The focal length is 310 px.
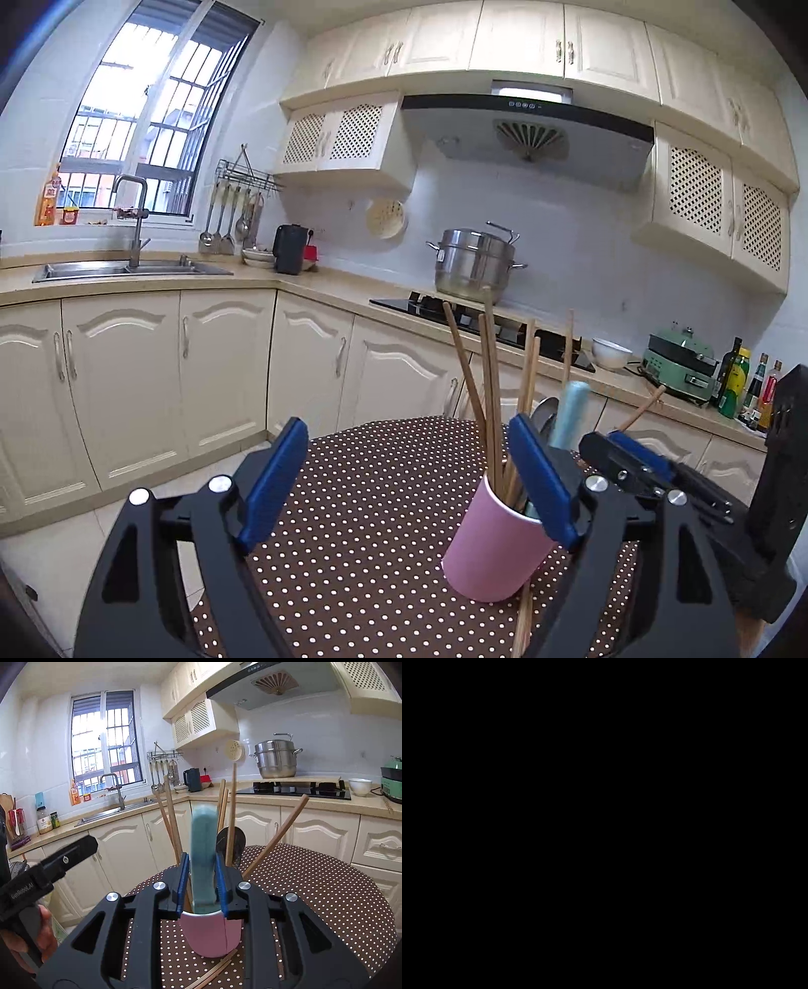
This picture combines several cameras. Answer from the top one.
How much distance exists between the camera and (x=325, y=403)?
3.673 feet

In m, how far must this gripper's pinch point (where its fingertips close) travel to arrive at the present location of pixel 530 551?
0.151

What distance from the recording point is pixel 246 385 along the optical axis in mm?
1154

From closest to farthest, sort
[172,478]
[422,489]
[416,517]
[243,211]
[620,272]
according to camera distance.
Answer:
[416,517] < [422,489] < [172,478] < [620,272] < [243,211]

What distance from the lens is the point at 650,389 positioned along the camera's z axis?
0.733m

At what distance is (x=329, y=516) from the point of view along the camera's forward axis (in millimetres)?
264

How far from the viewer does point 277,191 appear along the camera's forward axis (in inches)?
61.78

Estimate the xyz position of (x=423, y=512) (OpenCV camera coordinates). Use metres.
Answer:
(0.018, 0.185, 0.298)

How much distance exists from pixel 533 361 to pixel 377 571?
0.226 metres

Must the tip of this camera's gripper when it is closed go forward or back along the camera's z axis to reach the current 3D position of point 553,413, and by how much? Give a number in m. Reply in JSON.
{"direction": "forward", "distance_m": 0.101}

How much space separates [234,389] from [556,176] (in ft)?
5.423

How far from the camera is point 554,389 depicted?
759mm

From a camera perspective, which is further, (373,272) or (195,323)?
(373,272)

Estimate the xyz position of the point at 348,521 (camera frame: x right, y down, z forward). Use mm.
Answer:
(-56, 176, 262)

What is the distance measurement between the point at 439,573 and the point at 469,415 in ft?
2.203

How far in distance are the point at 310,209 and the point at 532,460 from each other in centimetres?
199.1

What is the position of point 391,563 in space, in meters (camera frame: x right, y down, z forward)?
(-0.013, 0.197, 0.224)

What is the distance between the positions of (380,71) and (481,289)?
3.535 ft

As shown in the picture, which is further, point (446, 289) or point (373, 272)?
point (373, 272)

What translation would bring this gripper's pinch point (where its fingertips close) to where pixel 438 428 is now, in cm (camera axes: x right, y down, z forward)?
(5.3, 11.1, 36.0)

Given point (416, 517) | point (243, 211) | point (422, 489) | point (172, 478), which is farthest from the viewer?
point (243, 211)

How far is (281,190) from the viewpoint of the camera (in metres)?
1.589

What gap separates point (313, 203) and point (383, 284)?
0.777m

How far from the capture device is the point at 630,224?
102.7 centimetres

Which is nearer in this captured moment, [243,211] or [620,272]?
[620,272]

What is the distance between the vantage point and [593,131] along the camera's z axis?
0.679 m

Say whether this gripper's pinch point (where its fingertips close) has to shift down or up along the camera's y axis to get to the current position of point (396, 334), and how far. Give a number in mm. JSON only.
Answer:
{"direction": "up", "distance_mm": 52}
